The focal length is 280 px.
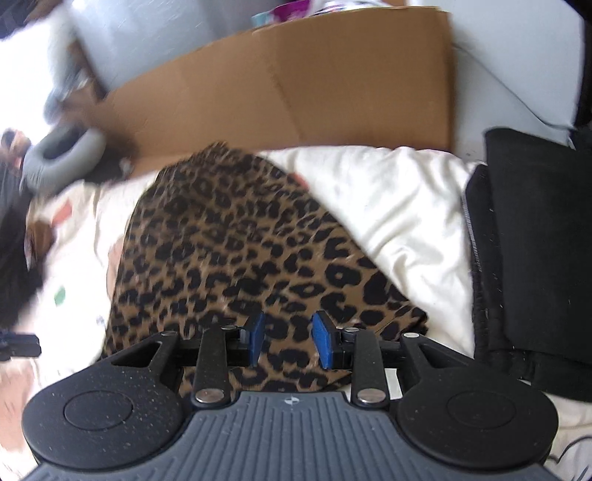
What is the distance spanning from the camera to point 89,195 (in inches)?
19.98

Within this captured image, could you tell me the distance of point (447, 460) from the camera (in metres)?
0.037

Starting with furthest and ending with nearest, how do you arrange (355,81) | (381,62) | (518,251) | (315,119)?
1. (315,119)
2. (355,81)
3. (381,62)
4. (518,251)

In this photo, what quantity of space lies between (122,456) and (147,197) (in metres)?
0.372

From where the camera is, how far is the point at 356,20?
21.0cm

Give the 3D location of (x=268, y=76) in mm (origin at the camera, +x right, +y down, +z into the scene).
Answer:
(-38, -256, 344)

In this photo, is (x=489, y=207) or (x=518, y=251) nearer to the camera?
(x=518, y=251)

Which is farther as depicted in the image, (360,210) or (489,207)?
(360,210)

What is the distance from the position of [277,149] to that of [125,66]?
0.438m

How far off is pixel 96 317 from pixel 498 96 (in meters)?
0.603

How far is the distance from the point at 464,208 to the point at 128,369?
11.84 inches

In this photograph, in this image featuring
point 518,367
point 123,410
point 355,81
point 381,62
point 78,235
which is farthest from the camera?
point 78,235

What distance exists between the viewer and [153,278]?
0.902 ft

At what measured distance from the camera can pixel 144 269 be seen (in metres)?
0.283

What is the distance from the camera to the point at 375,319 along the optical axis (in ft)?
0.666

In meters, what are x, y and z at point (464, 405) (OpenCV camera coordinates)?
(0.041, 0.037, 0.050)

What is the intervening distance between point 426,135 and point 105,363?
1.298ft

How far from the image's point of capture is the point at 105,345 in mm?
247

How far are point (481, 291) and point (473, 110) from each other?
24.1 cm

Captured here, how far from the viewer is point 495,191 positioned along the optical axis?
0.733 feet

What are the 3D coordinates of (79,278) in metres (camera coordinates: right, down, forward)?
(-0.374, 0.045, 0.374)

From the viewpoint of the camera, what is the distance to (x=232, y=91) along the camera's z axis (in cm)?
39.3

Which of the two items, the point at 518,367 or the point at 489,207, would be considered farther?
the point at 489,207
